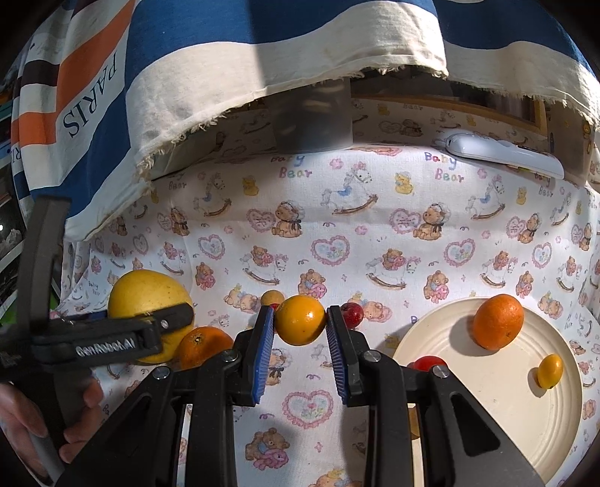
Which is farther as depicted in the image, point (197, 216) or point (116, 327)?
point (197, 216)

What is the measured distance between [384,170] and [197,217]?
0.189 m

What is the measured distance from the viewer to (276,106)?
0.177 meters

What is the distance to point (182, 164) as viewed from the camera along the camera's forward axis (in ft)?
0.750

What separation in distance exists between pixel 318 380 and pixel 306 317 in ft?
0.270

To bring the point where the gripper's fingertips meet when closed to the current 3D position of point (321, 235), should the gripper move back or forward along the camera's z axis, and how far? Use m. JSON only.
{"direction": "forward", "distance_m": 0.081}

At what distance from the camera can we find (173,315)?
140mm

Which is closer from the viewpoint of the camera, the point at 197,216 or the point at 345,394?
the point at 345,394

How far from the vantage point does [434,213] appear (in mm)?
173

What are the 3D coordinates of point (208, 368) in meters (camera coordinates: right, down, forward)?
(-0.032, 0.041, 0.069)

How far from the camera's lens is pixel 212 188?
20.6 centimetres

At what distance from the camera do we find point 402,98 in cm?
23.5

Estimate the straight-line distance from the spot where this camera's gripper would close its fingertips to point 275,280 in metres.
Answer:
0.118

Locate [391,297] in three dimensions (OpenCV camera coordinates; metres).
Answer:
(0.092, 0.045, 0.216)

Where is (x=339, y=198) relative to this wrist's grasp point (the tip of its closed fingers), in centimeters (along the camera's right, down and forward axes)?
(3.1, -8.1, 5.6)

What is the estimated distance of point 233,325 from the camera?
0.218 metres

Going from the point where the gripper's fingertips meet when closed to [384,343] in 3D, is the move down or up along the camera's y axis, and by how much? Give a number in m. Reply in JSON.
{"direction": "down", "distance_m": 0.041}

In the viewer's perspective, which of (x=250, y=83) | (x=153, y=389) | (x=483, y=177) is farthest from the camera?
(x=483, y=177)

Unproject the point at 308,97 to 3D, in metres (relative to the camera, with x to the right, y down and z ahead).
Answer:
(0.007, -0.130, 0.162)

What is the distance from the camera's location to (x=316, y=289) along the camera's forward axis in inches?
9.24

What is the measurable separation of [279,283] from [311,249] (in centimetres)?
5.3

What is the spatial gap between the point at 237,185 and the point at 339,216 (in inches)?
3.80

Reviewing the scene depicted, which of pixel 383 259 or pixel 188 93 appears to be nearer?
pixel 188 93

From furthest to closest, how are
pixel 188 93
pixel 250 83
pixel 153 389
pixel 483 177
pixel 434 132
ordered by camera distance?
pixel 434 132, pixel 483 177, pixel 250 83, pixel 188 93, pixel 153 389

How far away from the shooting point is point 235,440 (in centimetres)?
11.6

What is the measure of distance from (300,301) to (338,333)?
0.029 meters

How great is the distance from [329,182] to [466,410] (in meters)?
0.176
